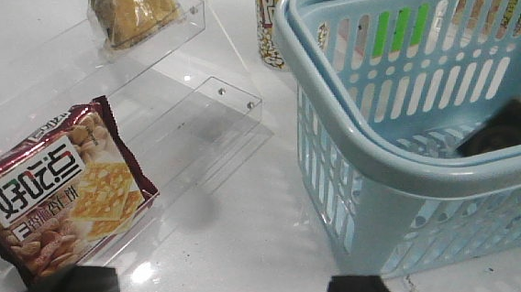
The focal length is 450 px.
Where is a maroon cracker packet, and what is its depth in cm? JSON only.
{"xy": [69, 189], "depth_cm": 37.5}
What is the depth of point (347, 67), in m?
0.431
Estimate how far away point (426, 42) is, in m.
0.432
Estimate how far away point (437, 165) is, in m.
0.244
